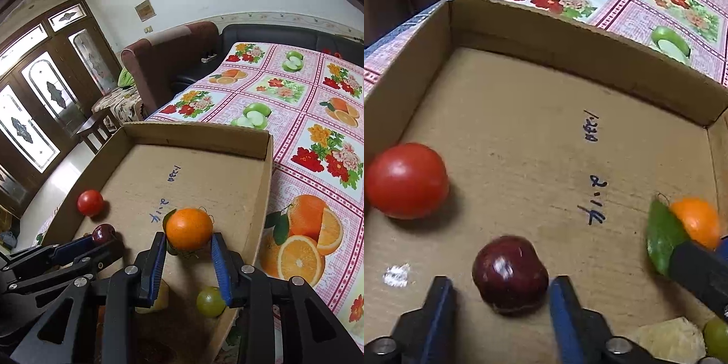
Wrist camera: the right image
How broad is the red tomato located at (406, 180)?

~35 millimetres.

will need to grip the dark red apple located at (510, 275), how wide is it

~26 millimetres.

